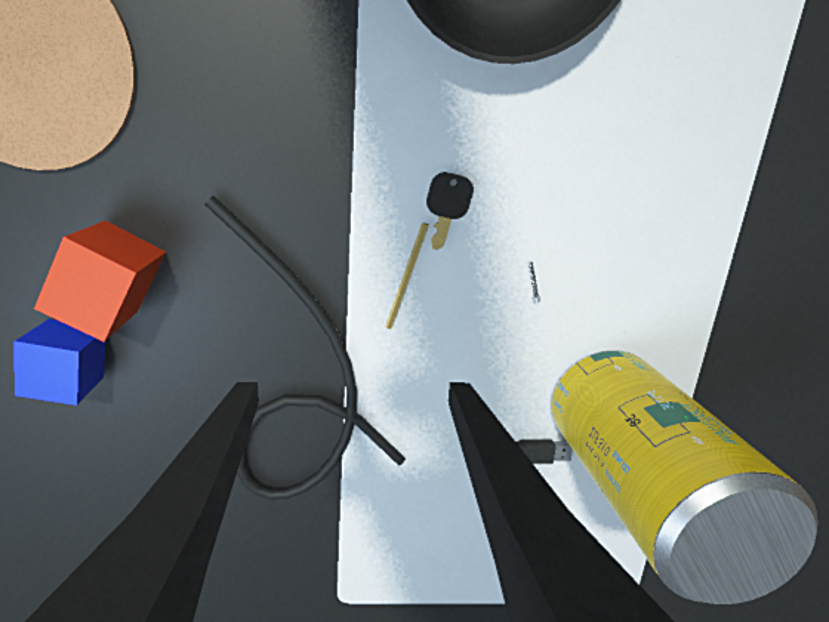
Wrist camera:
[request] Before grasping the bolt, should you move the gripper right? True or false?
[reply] true
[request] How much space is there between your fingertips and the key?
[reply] Estimated at 0.166m.
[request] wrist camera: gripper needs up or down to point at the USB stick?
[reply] Needs to go down.
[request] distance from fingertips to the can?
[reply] My estimate: 0.156m.
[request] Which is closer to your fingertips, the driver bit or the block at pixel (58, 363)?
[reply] It would be the driver bit.
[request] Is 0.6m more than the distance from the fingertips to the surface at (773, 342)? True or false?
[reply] true
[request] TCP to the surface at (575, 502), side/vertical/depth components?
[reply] 0.146m to the right, 0.177m down and 0.159m forward in the hand's frame.
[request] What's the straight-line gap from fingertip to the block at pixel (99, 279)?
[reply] 0.169m.
